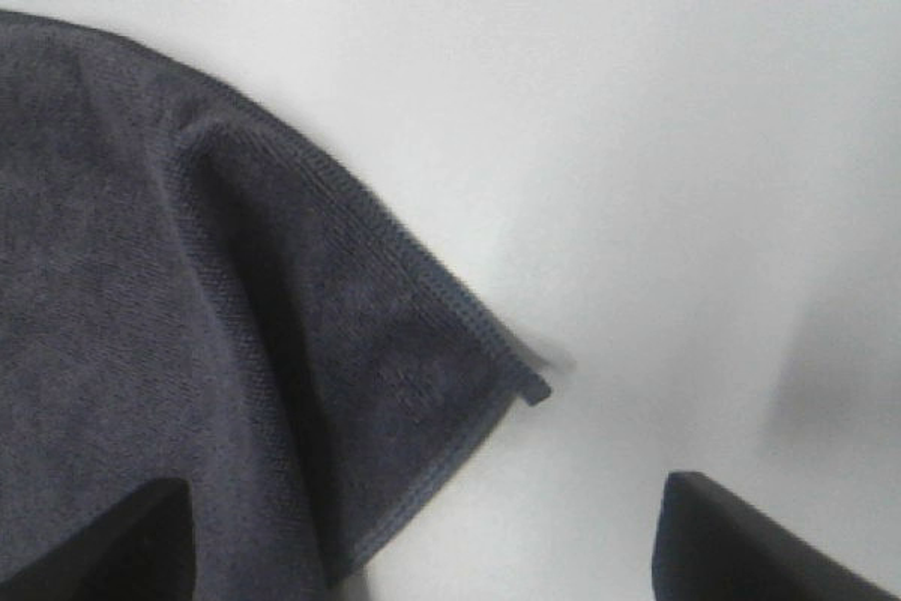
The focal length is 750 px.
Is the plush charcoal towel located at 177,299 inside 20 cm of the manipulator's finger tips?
yes
